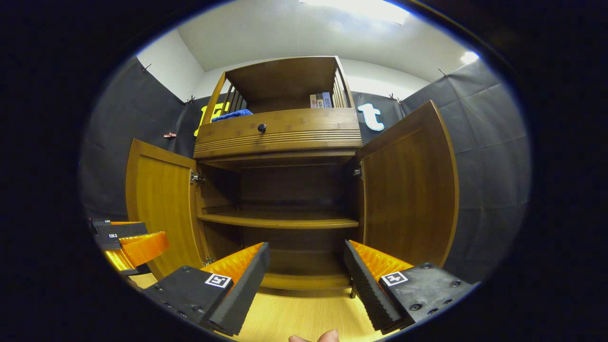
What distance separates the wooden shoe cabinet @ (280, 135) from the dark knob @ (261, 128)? ~6.2 cm
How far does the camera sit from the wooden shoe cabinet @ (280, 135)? ~42.6 cm
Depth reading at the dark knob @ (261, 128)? ~41.4 cm
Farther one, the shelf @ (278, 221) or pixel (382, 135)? The shelf @ (278, 221)
